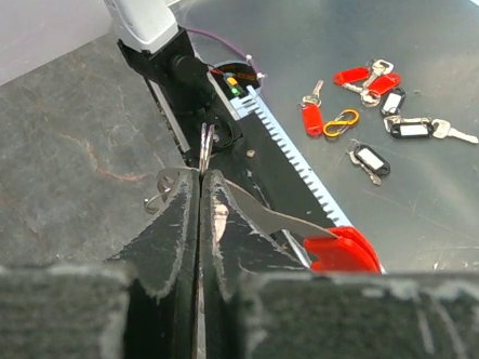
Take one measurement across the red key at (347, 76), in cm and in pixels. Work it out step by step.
Real size ≈ 5.0 cm
Edge pixels: (333, 79), (370, 72)
Apparent size = √((370 − 333)² + (79 − 72)²) = 38 px
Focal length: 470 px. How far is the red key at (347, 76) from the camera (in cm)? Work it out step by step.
Depth = focal length × real size / apparent size = 470 × 5.0 / 38 = 61.8 cm
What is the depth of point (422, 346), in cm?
3.1
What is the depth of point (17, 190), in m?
0.666
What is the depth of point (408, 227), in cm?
48.7
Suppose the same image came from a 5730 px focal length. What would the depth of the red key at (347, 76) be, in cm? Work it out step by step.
Depth = focal length × real size / apparent size = 5730 × 5.0 / 38 = 753.9 cm
